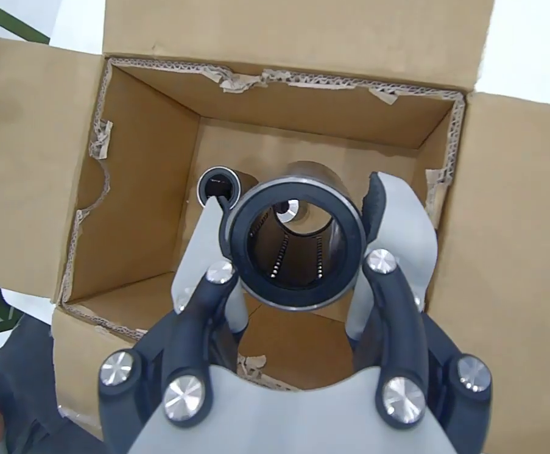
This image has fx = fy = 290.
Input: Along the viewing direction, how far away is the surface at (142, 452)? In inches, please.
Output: 2.3
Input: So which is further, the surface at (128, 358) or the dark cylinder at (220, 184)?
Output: dark cylinder at (220, 184)
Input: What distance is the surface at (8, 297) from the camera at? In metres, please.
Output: 0.521
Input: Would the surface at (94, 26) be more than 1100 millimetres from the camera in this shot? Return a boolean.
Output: false
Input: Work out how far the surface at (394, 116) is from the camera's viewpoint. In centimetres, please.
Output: 22.5
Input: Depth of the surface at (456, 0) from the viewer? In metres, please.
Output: 0.151
